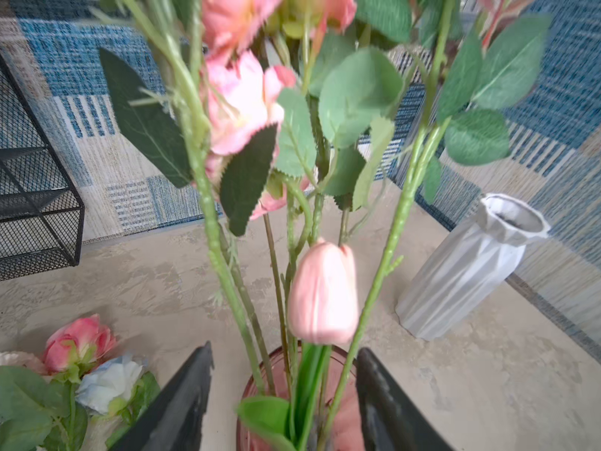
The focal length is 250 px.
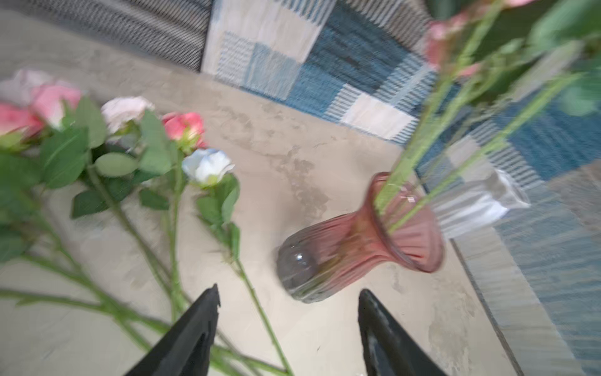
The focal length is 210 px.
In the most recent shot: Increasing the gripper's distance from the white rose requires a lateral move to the right.
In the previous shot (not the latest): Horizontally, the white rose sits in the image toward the left.
